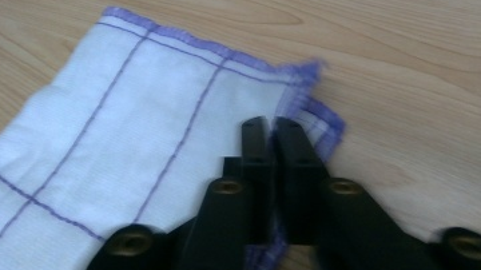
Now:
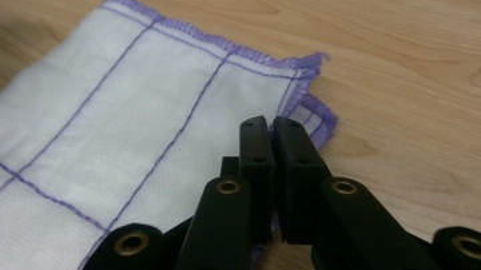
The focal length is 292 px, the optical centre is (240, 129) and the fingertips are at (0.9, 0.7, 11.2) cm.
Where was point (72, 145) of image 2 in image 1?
[81, 165]
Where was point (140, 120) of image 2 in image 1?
[143, 137]
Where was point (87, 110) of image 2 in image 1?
[92, 129]
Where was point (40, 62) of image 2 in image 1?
[46, 84]
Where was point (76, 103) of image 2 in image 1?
[81, 123]
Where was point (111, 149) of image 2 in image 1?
[117, 166]
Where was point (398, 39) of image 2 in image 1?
[438, 48]
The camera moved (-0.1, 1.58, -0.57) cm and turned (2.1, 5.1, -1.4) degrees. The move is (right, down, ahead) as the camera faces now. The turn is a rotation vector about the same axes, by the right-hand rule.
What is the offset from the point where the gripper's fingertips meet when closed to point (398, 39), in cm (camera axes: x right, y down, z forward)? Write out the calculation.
In image 1: (438, 48)
Lens distortion: small
Corrected for the turn = (438, 48) rotated by (-2.1, -5.1, 1.4) degrees = (402, 68)
Disparity in y = 68 - 39 = 29 px
Pixels from centre = 68 - 129 = -61 px
Depth = (focal length * move down - pixels from centre * move ahead) / disparity = (292 * 1.58 - (-61) * (-0.57)) / 29 = (461.36 - 34.77) / 29 = 426.59 / 29 = 14.7 cm
Right of the camera ~ 8.1 cm
Down from the camera ~ -4.6 cm
Offset = (right, down, depth) - fingertips = (8.1, -4.6, 14.7) - (0.9, 0.7, 11.2) = (7.2, -5.3, 3.5) cm
Is that point where the fingertips would close? no
